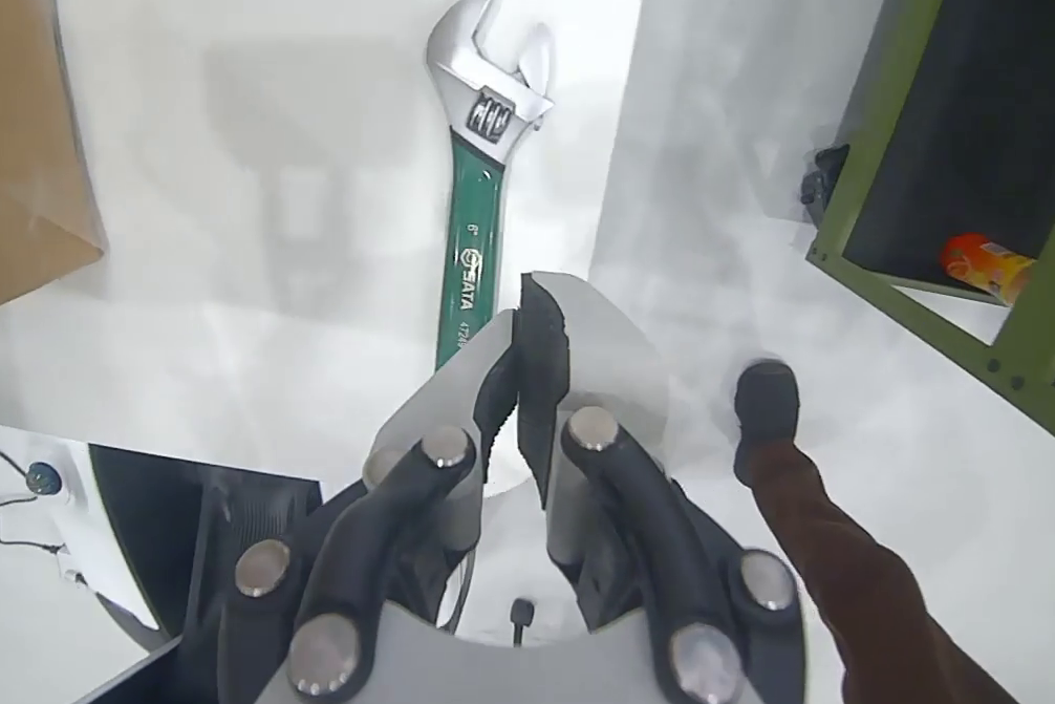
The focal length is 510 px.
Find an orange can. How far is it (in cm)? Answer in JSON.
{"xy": [985, 264], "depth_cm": 60.4}
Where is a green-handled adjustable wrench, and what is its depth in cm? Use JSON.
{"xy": [483, 196], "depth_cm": 17.2}
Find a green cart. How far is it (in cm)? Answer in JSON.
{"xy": [1027, 40], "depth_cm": 54.5}
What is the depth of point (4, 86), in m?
0.149
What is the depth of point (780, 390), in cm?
85.8
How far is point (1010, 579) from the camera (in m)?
1.072
